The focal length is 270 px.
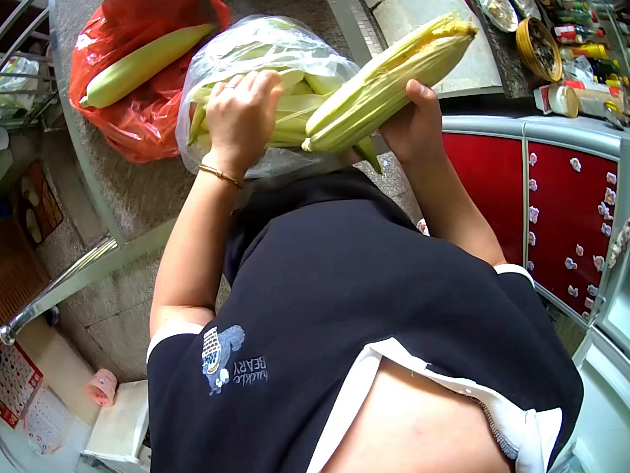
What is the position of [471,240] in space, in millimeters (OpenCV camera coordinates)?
(198, 2, 297)

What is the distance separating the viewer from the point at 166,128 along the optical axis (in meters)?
0.31

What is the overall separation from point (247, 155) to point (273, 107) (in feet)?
0.23

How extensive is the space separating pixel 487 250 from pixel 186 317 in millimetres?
369

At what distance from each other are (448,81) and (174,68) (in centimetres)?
90.6

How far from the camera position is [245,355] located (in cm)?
14.7

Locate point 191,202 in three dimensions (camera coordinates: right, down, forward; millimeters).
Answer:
(-141, -40, 283)

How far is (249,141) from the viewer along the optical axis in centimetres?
27.0

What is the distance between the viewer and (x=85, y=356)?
4.265ft

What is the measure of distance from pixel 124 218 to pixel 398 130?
1.603 ft

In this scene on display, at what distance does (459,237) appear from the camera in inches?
11.73

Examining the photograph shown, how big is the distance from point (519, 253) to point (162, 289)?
948 mm

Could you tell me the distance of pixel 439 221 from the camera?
305 millimetres

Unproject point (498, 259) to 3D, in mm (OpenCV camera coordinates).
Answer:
(246, 27, 297)

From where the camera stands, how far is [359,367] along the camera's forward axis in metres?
0.15

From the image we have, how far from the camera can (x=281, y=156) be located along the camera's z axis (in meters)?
0.39

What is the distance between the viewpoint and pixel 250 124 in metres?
0.26
